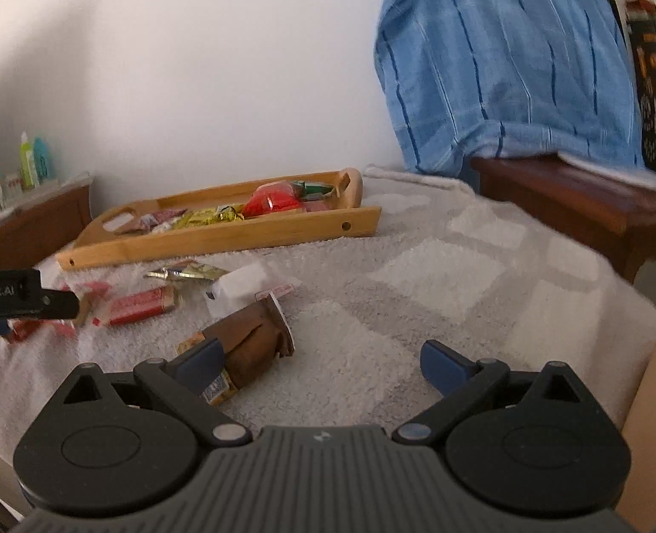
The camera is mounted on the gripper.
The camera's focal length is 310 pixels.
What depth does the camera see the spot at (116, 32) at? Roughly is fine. about 53 cm
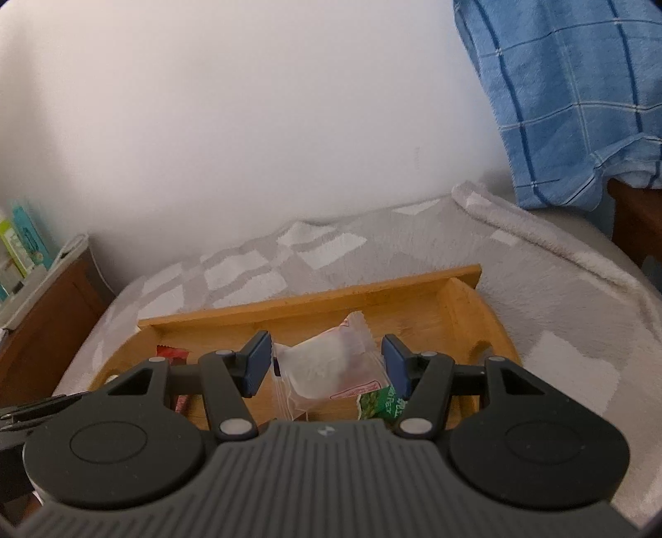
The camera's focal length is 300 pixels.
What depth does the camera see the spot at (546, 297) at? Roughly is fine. about 22 cm
